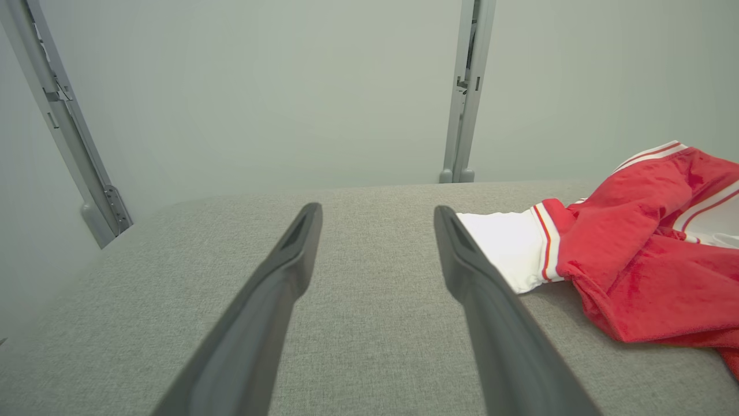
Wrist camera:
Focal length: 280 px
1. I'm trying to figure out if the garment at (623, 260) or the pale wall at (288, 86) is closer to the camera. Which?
The garment.
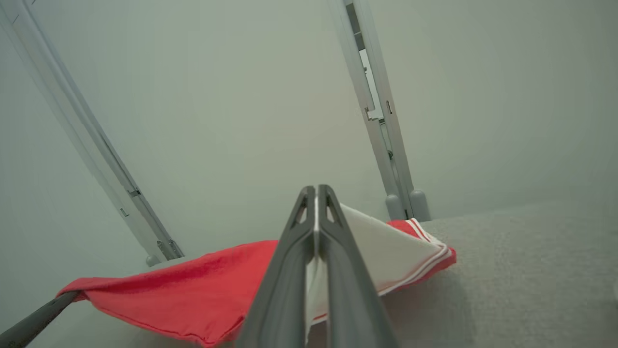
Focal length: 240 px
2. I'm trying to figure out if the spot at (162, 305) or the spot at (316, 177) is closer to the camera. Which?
The spot at (162, 305).
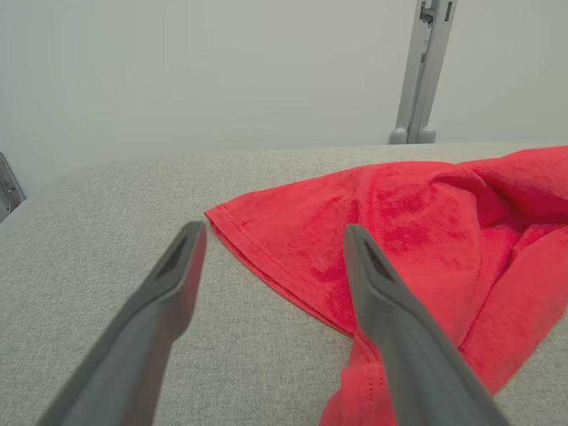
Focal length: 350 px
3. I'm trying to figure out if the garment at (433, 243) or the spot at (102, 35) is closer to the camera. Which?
The garment at (433, 243).
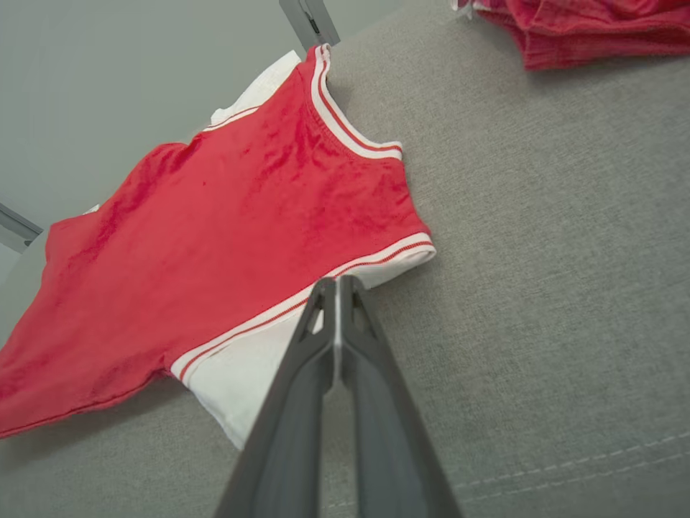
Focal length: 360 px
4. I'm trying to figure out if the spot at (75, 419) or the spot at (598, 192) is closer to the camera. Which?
The spot at (598, 192).
